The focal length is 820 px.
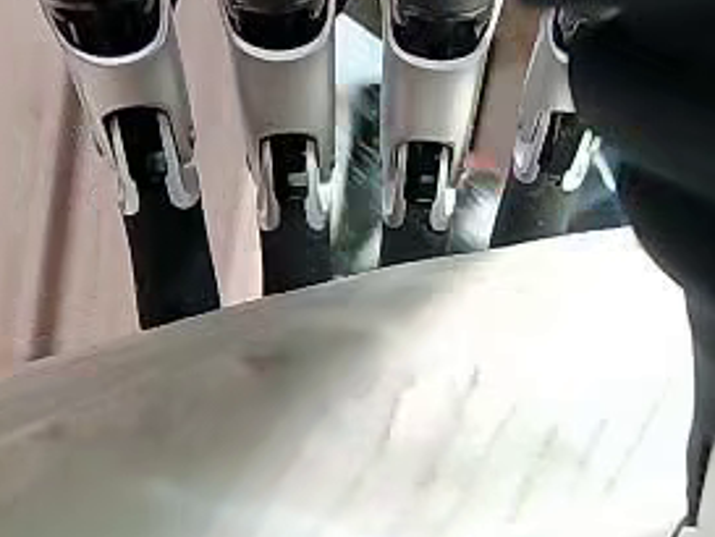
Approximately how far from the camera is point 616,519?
0.380 ft

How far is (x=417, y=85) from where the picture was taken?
0.144m

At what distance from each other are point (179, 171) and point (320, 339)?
0.044 m

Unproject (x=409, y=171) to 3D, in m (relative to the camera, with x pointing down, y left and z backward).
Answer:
(-0.018, -0.010, -0.157)

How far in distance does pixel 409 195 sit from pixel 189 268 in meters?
0.048

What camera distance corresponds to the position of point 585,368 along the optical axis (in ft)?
0.406

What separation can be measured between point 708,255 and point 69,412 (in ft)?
0.312

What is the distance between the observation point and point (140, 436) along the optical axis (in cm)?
12.2

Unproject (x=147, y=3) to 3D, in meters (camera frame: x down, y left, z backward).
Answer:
(-0.038, 0.031, -0.127)

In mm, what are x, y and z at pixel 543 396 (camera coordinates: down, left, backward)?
(19, -28, -121)

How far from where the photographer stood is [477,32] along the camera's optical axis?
14.2 centimetres

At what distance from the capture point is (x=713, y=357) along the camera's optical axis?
8.4cm

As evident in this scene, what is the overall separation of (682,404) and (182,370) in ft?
0.253

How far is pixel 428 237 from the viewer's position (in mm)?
175

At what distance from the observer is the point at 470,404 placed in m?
0.120

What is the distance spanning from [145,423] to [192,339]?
1.6cm

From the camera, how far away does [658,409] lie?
0.399ft
